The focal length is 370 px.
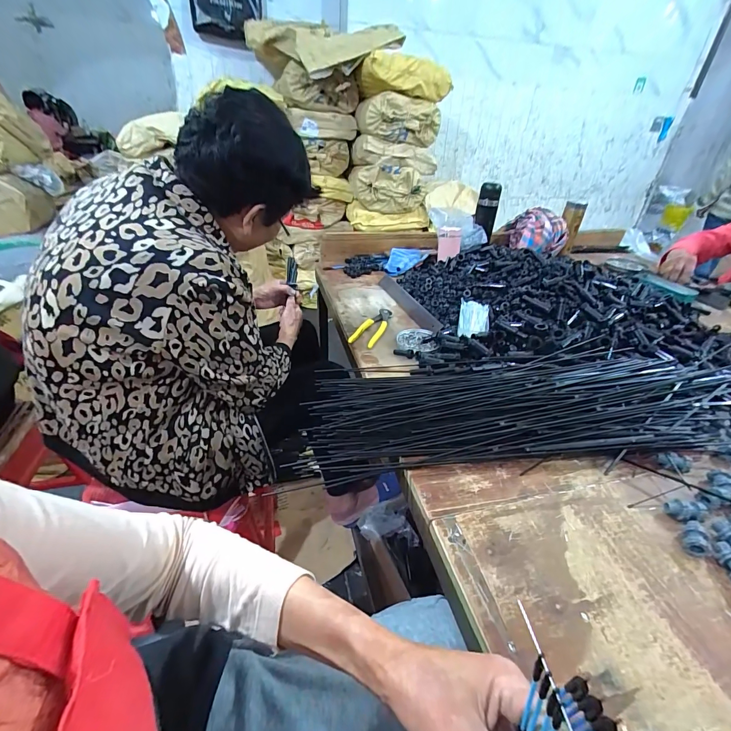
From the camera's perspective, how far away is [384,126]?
5.996 ft

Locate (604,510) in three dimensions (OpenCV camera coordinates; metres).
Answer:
(0.282, 0.171, 0.435)

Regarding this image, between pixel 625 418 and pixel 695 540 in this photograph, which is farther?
pixel 625 418

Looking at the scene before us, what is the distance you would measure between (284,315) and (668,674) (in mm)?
872

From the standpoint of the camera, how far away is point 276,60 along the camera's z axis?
200.1 cm

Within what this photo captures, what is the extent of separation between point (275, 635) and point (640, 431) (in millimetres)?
495

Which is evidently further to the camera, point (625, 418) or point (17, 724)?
point (625, 418)

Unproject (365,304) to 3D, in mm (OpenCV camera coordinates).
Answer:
(1, -149, 892)

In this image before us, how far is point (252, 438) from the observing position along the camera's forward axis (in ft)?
2.379

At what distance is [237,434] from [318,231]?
172.0 centimetres

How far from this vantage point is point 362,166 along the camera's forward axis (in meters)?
1.931

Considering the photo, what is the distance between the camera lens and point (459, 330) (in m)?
0.744

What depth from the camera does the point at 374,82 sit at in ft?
5.830

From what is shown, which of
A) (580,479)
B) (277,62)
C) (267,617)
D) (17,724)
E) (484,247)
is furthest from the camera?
(277,62)

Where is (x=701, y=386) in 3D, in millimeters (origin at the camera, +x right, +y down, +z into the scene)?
(484, 30, 530)

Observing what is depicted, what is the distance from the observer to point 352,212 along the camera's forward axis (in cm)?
203.9

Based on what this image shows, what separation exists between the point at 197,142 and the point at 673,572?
2.614 ft

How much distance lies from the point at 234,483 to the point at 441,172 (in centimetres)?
243.5

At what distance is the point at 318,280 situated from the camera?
40.11 inches

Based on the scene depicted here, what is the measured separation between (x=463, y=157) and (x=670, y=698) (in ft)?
8.700

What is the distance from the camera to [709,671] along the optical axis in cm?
30.8

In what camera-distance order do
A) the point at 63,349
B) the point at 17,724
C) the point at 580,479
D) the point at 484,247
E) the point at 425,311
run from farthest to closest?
the point at 484,247, the point at 425,311, the point at 63,349, the point at 580,479, the point at 17,724
